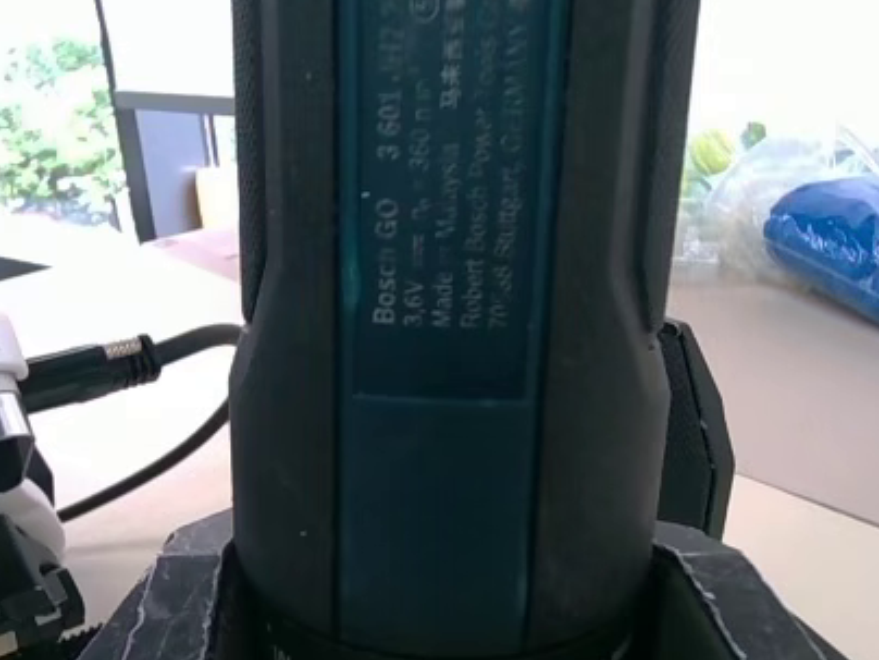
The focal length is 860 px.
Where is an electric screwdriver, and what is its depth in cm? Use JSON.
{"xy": [464, 88], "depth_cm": 5.9}
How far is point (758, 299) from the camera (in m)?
0.52
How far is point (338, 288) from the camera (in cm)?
6.3
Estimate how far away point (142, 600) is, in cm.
7.2
